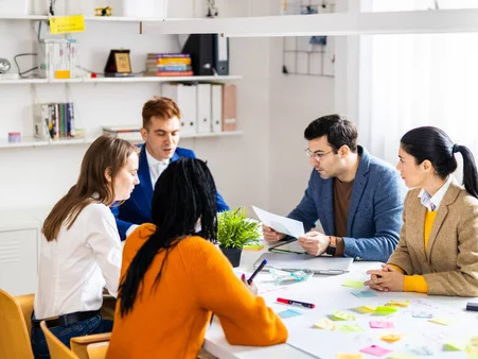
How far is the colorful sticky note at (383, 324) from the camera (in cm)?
246.2
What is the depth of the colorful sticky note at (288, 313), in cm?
257.2
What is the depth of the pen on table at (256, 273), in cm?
286.7
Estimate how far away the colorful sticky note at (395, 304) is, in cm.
266.8
